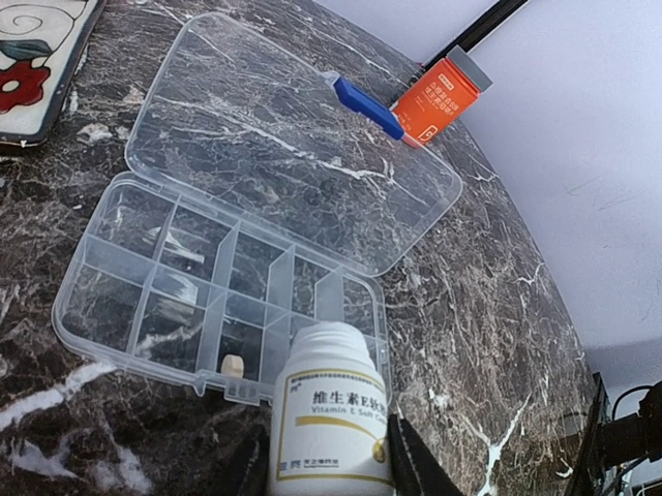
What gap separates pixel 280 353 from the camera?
13.3cm

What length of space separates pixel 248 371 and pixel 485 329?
20.9cm

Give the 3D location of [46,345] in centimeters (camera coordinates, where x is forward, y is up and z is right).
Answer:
(8.3, -3.0, -8.5)

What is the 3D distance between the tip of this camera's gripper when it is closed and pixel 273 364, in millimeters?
44

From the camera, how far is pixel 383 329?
0.536 feet

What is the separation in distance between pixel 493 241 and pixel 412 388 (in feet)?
0.861

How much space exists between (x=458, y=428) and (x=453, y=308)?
0.088m

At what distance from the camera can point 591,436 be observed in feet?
1.023

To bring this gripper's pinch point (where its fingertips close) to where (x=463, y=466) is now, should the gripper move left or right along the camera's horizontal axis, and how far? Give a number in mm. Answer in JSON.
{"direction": "right", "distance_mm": 79}

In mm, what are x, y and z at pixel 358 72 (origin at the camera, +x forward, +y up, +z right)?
(377, 205, 42)

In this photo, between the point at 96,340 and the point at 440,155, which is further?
the point at 440,155

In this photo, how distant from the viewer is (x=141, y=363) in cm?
8.7

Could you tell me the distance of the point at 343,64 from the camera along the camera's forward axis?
1.185 feet

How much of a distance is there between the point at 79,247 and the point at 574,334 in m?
0.615

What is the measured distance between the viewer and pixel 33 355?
0.260ft

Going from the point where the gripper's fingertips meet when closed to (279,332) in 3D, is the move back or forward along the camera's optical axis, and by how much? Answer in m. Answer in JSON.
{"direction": "forward", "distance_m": 0.039}

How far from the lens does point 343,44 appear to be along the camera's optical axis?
0.410 m

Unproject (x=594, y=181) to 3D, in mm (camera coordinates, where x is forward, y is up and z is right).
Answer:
(500, 122, 488)

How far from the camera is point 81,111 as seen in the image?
5.08 inches

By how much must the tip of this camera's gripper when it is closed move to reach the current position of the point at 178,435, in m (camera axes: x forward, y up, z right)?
(0.005, -0.006, -0.049)

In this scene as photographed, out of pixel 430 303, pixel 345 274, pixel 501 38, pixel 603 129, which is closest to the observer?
pixel 345 274

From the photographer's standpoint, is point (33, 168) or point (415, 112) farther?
point (415, 112)

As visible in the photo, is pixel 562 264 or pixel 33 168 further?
pixel 562 264

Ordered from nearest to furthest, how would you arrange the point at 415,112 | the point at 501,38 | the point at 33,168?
the point at 33,168 → the point at 415,112 → the point at 501,38

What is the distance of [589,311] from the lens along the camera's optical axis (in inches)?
20.04

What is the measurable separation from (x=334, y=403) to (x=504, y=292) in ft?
0.977

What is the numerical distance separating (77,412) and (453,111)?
0.352 m
